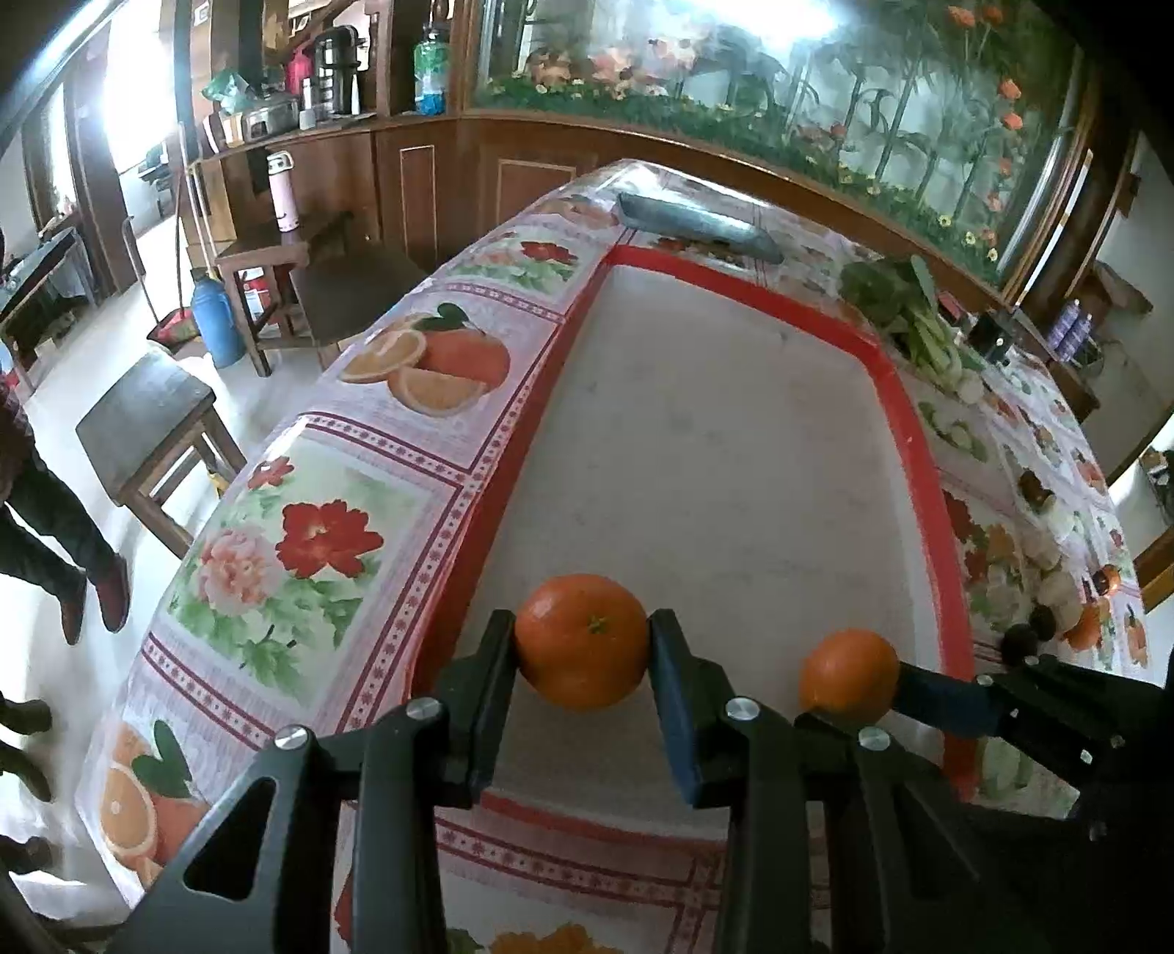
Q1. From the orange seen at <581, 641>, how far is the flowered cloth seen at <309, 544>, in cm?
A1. 10.9

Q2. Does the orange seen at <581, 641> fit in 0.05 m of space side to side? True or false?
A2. True

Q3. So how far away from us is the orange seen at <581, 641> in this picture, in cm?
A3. 10.0

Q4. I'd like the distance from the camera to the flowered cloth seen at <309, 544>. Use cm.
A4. 14.3

